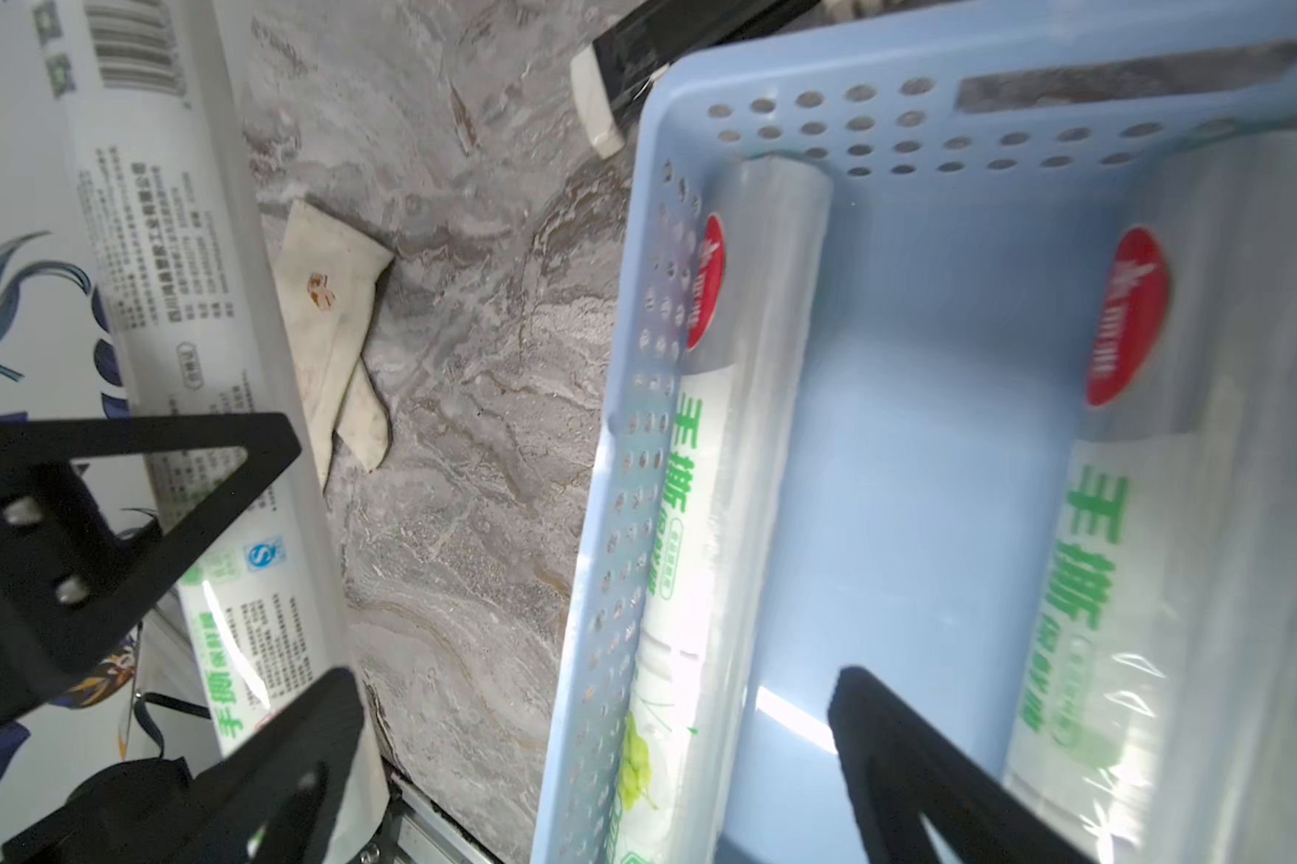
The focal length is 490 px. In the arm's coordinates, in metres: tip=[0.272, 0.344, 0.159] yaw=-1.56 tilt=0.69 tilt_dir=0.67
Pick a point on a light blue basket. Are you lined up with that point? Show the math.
Light blue basket: at (973, 235)
Going straight down, the gripper lands at: (735, 577)
Error right in the image ≈ 0.086 m
Error up in the image ≈ 0.124 m
Image right, in the arm's axes = (cos(yaw), sin(yaw)) = (cos(-1.56), sin(-1.56)) = (0.011, -1.000)
Image up, in the arm's axes = (-sin(yaw), cos(yaw)) = (1.000, 0.011)
Move = error right · image right + error up · image up = 0.086 · (0.011, -1.000) + 0.124 · (1.000, 0.011) = (0.125, -0.085) m
Target = tip + move = (0.272, 0.344) + (0.125, -0.085) = (0.397, 0.259) m
Distance to move = √(0.125² + (-0.085)²) = 0.151 m
Lined up (within 0.02 m)? 0.151 ≥ 0.02, so no
